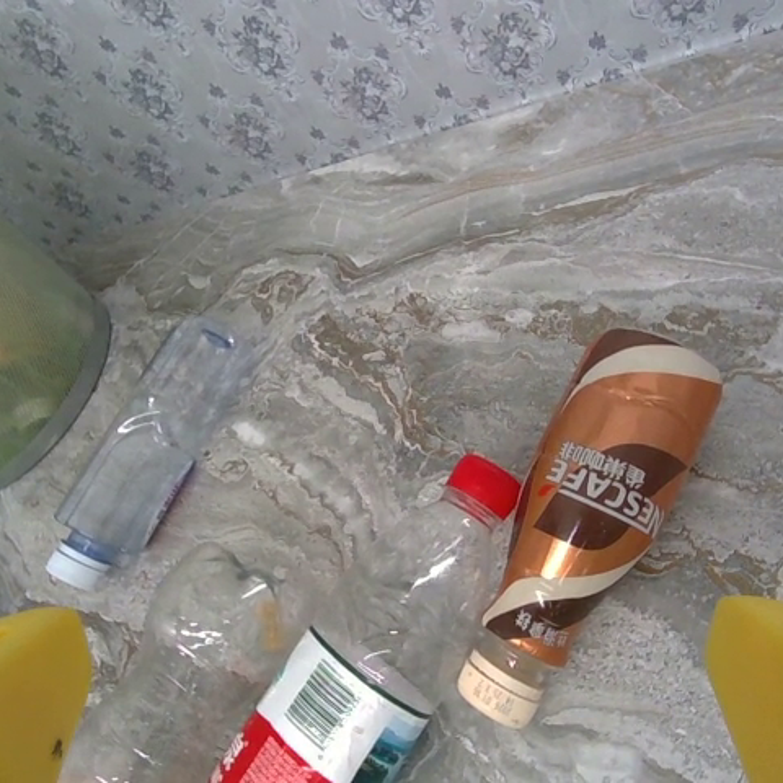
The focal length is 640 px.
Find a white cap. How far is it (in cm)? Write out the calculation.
Position in the image: (70, 566)
Edges: (52, 556), (99, 580)
Apparent size = sqrt((99 - 52)**2 + (580 - 556)**2) = 53 px
Real size ~ 3.0 cm
Distance from the camera = focal length * real size / apparent size = 640 * 3.0 / 53 = 36.2 cm
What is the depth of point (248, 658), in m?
0.295
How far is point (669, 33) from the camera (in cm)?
43.0
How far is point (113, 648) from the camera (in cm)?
37.6
